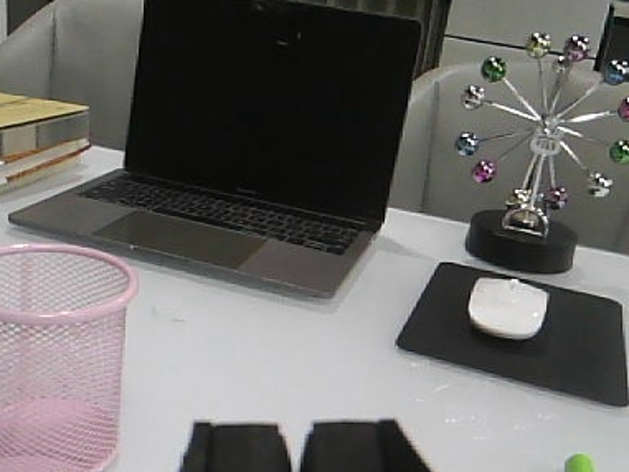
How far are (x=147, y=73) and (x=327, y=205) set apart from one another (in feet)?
0.80

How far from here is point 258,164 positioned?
86.1 centimetres

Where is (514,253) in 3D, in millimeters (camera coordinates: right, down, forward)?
(190, 17, 783)

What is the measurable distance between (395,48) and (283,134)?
142mm

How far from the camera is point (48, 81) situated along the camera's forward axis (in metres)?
1.27

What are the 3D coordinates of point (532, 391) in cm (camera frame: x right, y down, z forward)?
(14.9, 10.7, 56.2)

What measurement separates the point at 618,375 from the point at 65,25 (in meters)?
1.01

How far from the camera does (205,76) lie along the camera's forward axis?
86.2cm

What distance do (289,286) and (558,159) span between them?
0.53 metres

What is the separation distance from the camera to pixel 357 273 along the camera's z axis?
725 mm

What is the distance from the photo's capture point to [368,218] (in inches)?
33.02

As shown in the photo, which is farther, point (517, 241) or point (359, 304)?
point (517, 241)

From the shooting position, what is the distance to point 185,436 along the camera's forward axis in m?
0.46

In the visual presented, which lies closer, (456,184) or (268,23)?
(268,23)

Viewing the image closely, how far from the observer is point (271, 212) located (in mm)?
825

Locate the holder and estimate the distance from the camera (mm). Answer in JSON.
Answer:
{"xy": [42, 365], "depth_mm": 369}

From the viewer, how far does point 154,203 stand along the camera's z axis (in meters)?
0.80

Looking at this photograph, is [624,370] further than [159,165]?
No
